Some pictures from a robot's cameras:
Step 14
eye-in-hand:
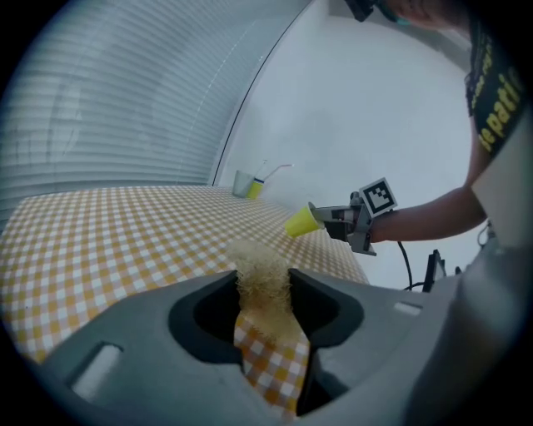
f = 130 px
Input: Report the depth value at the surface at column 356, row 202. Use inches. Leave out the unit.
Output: 9.1
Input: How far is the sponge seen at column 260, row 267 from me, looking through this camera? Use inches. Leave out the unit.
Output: 3.6
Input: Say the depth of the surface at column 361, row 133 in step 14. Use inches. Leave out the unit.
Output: 19.5
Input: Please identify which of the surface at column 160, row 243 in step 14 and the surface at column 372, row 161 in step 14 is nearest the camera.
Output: surface at column 160, row 243 in step 14
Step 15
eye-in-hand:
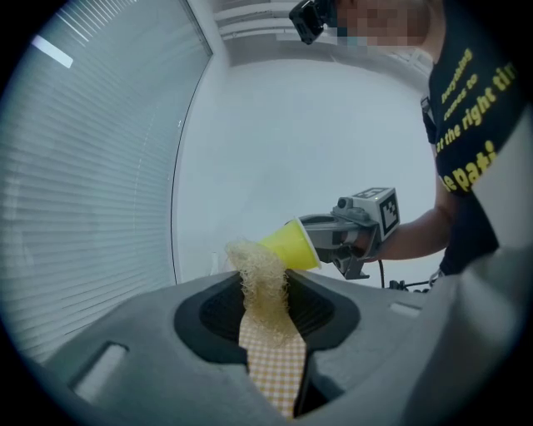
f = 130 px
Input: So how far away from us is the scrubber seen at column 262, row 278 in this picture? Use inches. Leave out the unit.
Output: 3.6
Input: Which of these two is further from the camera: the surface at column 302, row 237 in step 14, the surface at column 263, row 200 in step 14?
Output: surface at column 263, row 200 in step 14
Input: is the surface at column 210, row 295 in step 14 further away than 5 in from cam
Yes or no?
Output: no
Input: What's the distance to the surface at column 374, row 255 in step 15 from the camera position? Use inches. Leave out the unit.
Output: 5.7
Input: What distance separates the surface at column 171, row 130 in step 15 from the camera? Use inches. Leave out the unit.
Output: 16.2
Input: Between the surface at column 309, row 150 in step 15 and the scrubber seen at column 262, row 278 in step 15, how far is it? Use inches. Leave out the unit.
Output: 29.1
